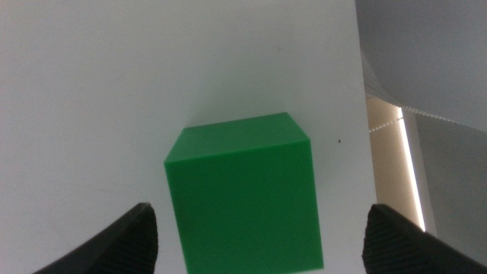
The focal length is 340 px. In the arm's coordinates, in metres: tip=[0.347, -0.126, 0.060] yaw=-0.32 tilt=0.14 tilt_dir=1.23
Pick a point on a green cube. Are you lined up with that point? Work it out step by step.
Green cube: pixel (243, 193)
Where the gripper would land: (262, 224)
Gap right in the image ~ -0.007 m
Gap up in the image ~ 0.011 m
Image right, in the arm's axes = (cos(yaw), sin(yaw)) = (cos(-0.32), sin(-0.32)) = (0.949, -0.315)
Image up, in the arm's axes = (-sin(yaw), cos(yaw)) = (0.315, 0.949)
Move = gap right * image right + gap up * image up = -0.007 * (0.949, -0.315) + 0.011 * (0.315, 0.949) = (-0.003, 0.013) m
Goal = tip + move = (0.347, -0.126) + (-0.003, 0.013) = (0.344, -0.113) m
Distance to move = sqrt((-0.003)**2 + 0.013**2) = 0.013 m
Lined up (within 0.02 m)? 0.013 < 0.02, so yes
